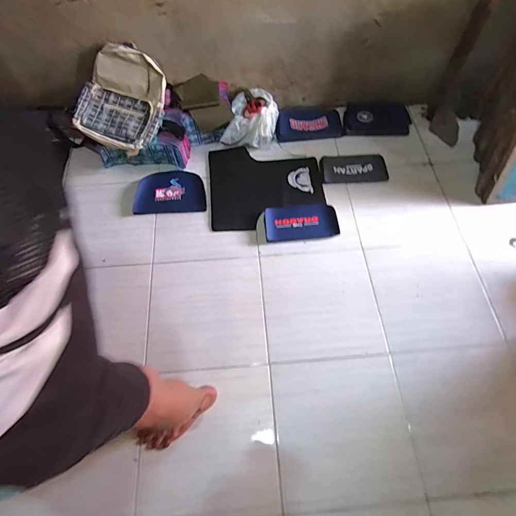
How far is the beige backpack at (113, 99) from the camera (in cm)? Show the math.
Endpoints: (142, 52), (103, 145)
Actual size ~ 40.6 cm
Size in the image = sqrt((142 - 103)**2 + (145 - 52)**2) = 101 px
Focal length ~ 350 px
Depth = focal length * actual size / size in the image = 350 * 40.6 / 101 = 140.7 cm
